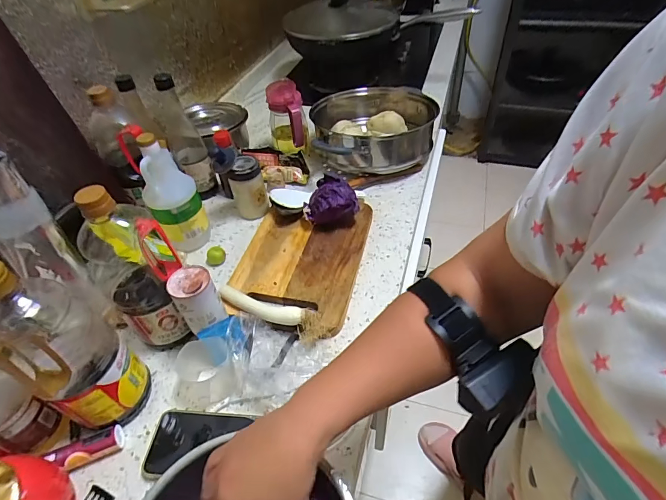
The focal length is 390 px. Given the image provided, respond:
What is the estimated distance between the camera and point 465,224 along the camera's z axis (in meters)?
2.054

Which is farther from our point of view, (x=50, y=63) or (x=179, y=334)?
(x=50, y=63)

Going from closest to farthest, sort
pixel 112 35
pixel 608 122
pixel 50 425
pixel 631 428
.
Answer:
pixel 631 428, pixel 608 122, pixel 50 425, pixel 112 35

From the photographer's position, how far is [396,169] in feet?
2.751

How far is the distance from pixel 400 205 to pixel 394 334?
518 mm

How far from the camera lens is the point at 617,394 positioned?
181mm

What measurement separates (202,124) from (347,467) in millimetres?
783

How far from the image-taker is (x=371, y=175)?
83.5 centimetres

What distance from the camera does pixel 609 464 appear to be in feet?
0.613

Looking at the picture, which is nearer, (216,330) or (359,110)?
(216,330)

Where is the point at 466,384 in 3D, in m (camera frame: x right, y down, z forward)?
(0.101, 0.102, 0.293)

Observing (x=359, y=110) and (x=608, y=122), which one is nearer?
(x=608, y=122)

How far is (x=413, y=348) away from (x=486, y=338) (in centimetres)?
6.0

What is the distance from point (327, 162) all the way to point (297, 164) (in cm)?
7.0

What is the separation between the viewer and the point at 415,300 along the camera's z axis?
334mm

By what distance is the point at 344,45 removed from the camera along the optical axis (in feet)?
3.487

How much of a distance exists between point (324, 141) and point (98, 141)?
17.05 inches

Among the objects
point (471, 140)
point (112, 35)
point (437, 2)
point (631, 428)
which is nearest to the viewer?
point (631, 428)

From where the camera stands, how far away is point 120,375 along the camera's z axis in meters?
0.467

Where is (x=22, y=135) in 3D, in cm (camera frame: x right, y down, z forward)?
(-43.6, -16.0, 54.2)

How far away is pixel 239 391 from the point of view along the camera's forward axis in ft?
1.720

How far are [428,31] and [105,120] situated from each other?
4.995ft

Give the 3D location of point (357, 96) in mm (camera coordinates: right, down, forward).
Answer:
(66, -407, 1024)
